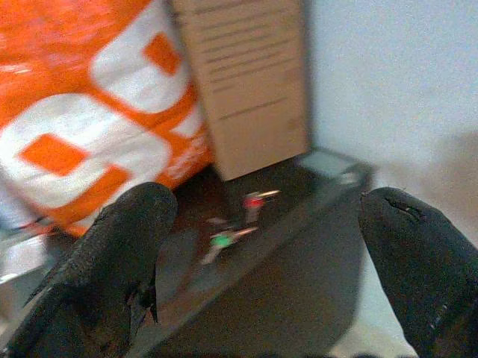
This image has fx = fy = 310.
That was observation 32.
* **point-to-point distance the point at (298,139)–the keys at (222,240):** 24.7 cm.
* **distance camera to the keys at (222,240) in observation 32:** 43.0 cm.
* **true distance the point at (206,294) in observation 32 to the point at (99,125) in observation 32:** 26.2 cm.
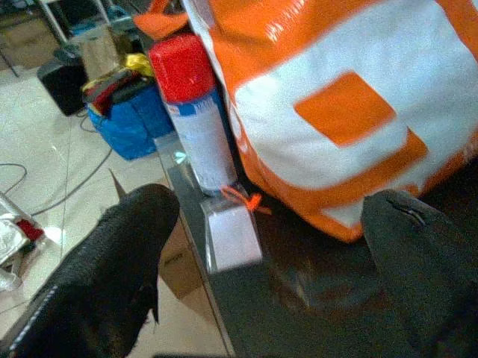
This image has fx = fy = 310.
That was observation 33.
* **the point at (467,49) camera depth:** 21.9 cm.
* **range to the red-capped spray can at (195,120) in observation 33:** 33.1 cm.
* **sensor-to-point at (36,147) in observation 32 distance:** 38.2 cm.
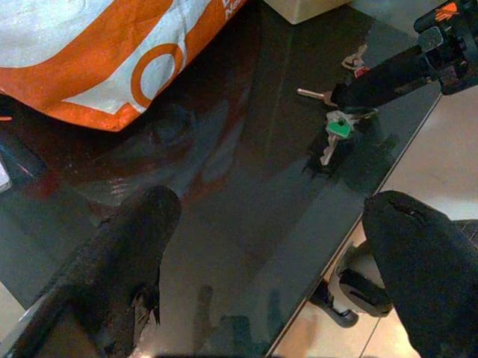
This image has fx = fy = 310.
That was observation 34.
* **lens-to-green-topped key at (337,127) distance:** 26.9 cm.
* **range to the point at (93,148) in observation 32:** 41.2 cm.
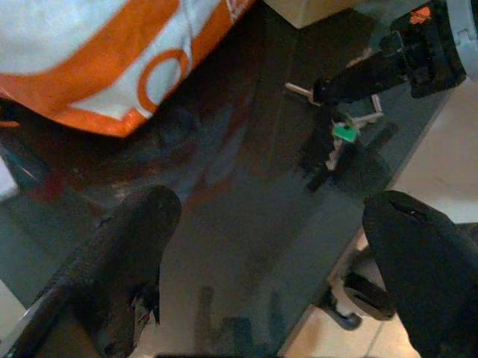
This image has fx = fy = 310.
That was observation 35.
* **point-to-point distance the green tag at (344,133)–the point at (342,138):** 0.6 cm.
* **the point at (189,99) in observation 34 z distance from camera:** 28.2 cm.
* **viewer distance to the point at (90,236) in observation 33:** 6.8 cm.
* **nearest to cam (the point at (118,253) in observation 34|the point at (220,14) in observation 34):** The point at (118,253) in observation 34.
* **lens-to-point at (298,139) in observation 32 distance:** 56.3 cm.
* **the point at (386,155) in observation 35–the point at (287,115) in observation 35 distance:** 9.3 cm.
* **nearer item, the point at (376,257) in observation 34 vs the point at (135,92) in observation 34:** The point at (376,257) in observation 34.
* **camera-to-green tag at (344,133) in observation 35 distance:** 27.0 cm.
